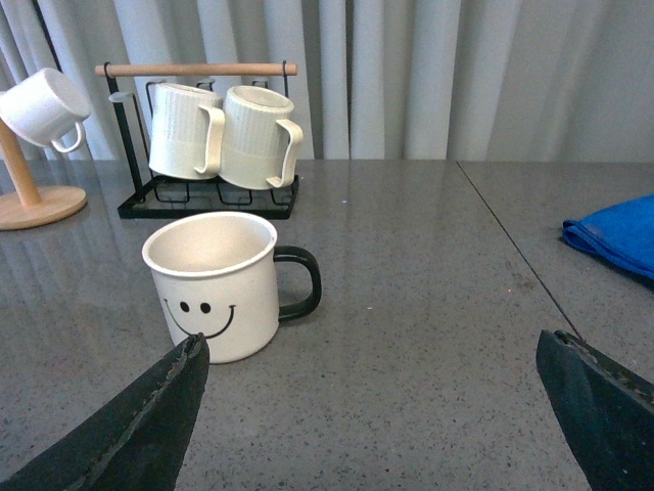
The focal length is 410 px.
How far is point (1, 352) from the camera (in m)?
0.321
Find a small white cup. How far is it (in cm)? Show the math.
Pixel: (187, 120)
Endpoints: (183, 178), (190, 87)
Span in pixels = √((190 - 183)² + (178 - 87)²) = 91 px
Actual span ≈ 10.3 cm
Distance = focal length · actual span / span in pixels = 410 · 10.3 / 91 = 46.4 cm
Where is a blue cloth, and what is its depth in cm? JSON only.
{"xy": [616, 234], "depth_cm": 43.5}
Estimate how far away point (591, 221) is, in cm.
45.8
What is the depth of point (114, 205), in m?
0.583
